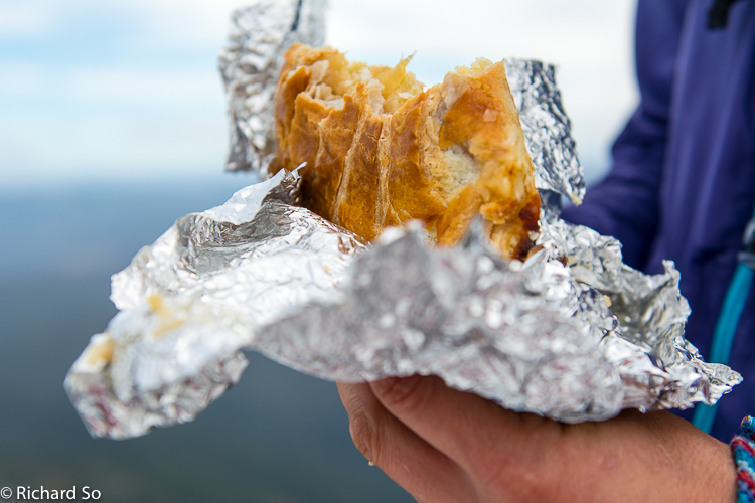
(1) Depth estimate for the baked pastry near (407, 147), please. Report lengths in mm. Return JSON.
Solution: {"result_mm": 214}
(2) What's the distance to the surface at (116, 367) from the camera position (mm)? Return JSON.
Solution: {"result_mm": 160}
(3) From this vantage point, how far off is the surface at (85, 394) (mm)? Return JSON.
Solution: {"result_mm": 161}
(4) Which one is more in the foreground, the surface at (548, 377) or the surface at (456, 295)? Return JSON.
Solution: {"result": "surface at (456, 295)"}
